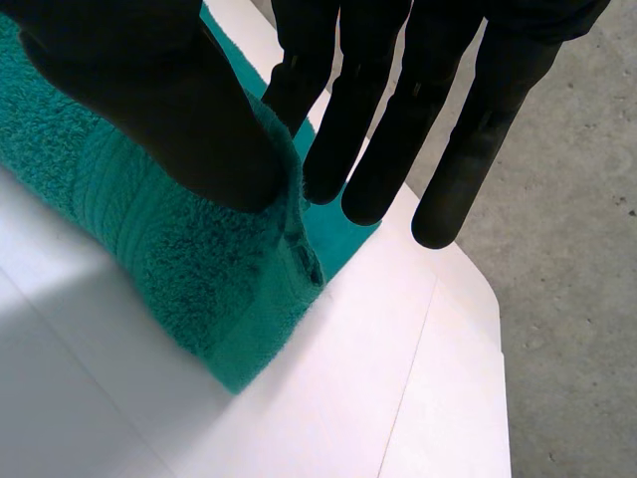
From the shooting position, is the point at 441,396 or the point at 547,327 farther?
the point at 547,327

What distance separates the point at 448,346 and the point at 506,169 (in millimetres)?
311

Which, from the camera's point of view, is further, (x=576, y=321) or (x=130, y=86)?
(x=576, y=321)

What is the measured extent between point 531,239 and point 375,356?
41.4cm

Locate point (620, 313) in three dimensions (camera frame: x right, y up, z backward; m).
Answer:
(0.446, -0.113, -0.567)

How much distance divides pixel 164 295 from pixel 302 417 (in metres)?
0.10

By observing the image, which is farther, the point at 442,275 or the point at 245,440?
the point at 442,275

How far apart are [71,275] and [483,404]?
1.147 feet

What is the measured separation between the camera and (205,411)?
0.17m

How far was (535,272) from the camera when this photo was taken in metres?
0.59

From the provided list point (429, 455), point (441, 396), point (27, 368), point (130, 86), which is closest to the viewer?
point (130, 86)

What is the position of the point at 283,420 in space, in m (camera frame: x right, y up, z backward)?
(-0.016, -0.094, -0.199)

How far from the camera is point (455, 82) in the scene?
0.55 m

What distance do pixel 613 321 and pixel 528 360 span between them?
13.9 centimetres

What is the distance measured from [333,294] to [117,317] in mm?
160

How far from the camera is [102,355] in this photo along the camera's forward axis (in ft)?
0.52

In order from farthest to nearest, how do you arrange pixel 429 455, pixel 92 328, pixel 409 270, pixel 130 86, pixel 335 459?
pixel 409 270, pixel 429 455, pixel 335 459, pixel 92 328, pixel 130 86

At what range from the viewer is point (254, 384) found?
200 millimetres

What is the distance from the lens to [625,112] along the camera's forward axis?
0.49 meters

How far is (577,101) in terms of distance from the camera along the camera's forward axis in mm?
506

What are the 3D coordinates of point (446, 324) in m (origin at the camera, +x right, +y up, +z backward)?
(0.136, -0.092, -0.406)

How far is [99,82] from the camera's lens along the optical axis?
0.204ft

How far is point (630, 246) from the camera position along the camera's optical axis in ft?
1.76
